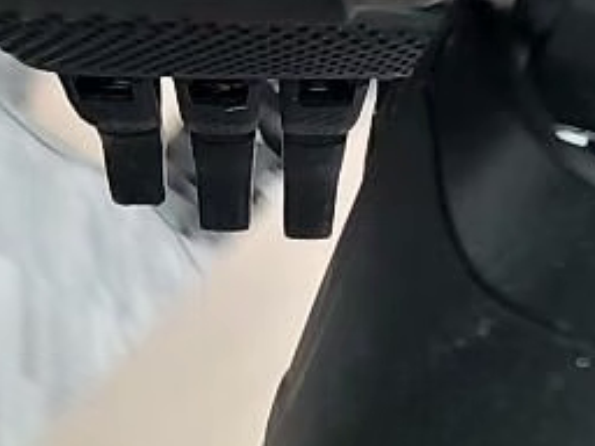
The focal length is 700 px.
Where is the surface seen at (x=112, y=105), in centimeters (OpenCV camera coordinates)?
(-3.4, -2.1, 12.8)

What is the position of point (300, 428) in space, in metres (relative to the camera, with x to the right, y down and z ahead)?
(0.000, 0.020, 0.071)

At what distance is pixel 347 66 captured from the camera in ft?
0.27

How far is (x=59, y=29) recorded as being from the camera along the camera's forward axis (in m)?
0.08

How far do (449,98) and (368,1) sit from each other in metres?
0.01

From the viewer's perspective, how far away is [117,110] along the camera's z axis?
5.15 inches

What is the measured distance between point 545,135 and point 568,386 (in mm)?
20

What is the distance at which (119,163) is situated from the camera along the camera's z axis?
0.17 meters

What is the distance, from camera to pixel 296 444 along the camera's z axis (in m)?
0.07

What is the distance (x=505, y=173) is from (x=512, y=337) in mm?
13

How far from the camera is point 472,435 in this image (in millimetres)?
61

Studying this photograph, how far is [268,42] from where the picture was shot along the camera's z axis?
7.8cm

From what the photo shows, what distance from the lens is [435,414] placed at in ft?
0.20

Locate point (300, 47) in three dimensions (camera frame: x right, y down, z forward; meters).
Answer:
(0.000, -0.020, 0.078)

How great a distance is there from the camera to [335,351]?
66mm
